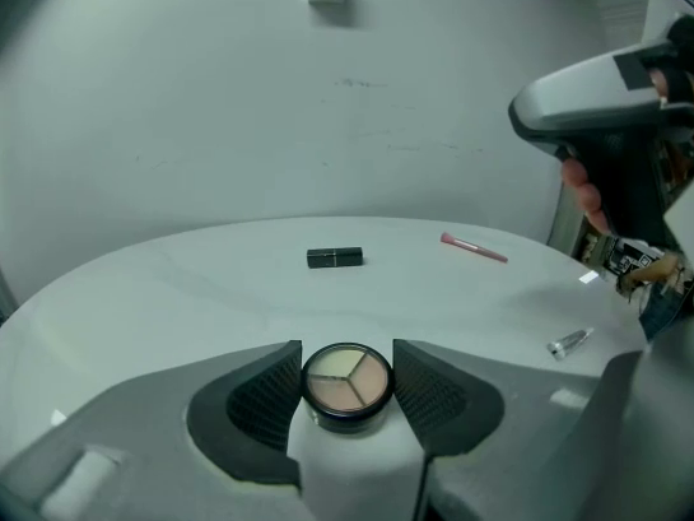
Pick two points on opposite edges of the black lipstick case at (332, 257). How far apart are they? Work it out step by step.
Actual span ≈ 7.2 cm
Opposite edges: (307, 259), (361, 256)
Span in pixels = √((361 - 307)² + (259 - 256)²) = 54 px
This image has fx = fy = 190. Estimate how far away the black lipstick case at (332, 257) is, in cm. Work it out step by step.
Depth = focal length × actual span / span in pixels = 190 × 7.2 / 54 = 25.3 cm
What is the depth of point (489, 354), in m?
0.129
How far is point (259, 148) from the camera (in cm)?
38.5
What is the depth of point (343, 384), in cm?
8.7
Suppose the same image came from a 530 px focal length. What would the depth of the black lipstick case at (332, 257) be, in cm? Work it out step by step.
Depth = focal length × actual span / span in pixels = 530 × 7.2 / 54 = 70.7 cm
